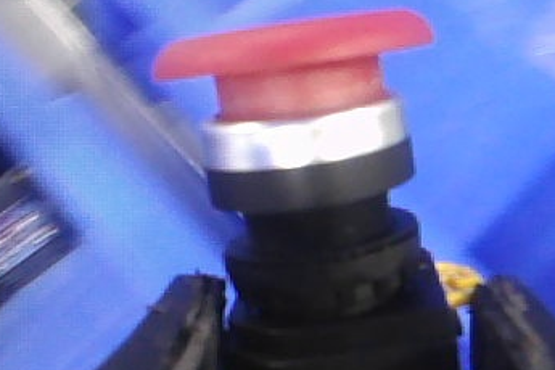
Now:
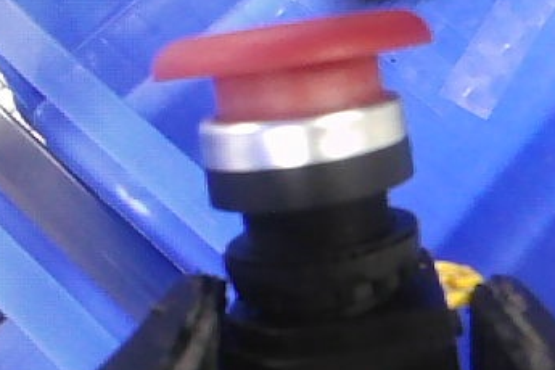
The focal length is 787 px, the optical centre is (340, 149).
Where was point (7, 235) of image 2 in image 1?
[102, 164]
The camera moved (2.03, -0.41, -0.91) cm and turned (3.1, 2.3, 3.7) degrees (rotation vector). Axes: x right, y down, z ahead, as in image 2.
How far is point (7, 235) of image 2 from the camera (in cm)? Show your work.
Match in image 1: (102, 164)
Lens distortion: small
Corrected for the turn = (102, 164) rotated by (-3.1, -2.3, -3.7) degrees = (69, 224)
Disparity in x = 69 − 7 = 62 px
Pixels from centre = 69 − 340 = -271 px
Depth = (focal length × move right − pixels from centre × move ahead) ÷ disparity = (787 × 2.03 − (-271) × (-0.91)) ÷ 62 = (1597.61 − 246.61) ÷ 62 = 1351 ÷ 62 = 21.8 cm
